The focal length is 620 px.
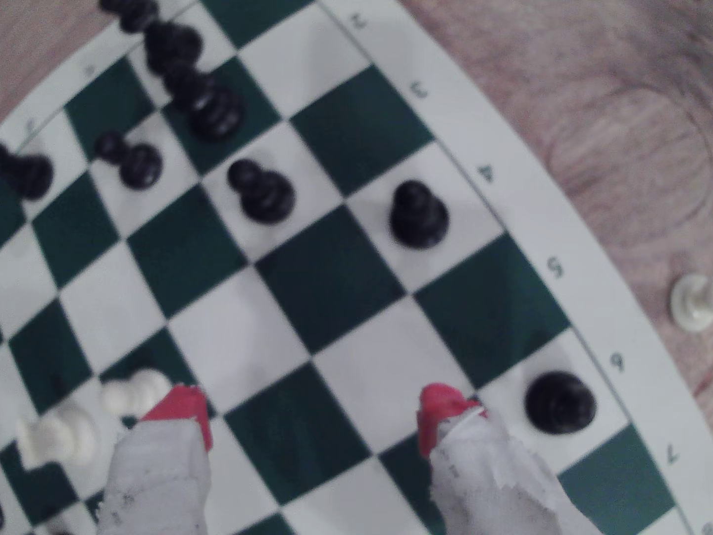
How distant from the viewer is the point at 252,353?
193 millimetres

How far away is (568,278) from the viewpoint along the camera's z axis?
0.592 feet

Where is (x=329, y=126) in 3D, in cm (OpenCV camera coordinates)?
(-0.9, -4.8, 20.2)

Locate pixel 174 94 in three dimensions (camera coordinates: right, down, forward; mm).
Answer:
(-57, -55, 178)

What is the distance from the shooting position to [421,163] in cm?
19.4

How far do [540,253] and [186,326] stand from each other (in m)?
0.118

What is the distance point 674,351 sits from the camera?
0.560 ft

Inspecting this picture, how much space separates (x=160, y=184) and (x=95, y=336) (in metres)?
0.060

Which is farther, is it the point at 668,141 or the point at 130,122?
the point at 130,122

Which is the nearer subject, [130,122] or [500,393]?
[500,393]

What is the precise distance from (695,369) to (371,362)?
0.107 metres

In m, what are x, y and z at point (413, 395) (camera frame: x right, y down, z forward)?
(0.017, 0.039, 0.182)

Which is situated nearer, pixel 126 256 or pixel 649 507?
pixel 649 507

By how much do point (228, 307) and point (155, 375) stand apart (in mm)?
34

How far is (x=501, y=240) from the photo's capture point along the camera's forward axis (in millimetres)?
186

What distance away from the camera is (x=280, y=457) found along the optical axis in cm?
18.5

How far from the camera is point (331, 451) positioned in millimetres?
183

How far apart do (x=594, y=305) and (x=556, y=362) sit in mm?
22

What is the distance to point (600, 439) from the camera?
0.557 ft

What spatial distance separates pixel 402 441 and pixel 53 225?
156 millimetres

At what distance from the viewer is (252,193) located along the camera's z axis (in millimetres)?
178
